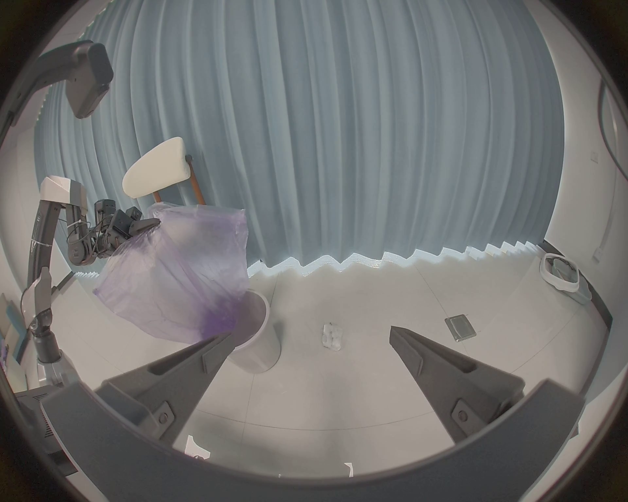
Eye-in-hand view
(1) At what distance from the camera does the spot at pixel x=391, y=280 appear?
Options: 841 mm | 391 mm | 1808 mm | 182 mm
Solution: 841 mm
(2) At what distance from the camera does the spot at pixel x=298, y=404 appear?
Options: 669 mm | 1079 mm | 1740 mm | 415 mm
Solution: 415 mm
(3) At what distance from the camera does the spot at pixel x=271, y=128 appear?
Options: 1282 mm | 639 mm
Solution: 639 mm
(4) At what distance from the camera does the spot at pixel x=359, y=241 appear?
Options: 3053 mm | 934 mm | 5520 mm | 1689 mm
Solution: 934 mm
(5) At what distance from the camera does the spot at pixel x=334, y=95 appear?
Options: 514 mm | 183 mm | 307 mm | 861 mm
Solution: 514 mm
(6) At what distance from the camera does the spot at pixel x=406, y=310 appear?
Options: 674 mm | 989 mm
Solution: 674 mm
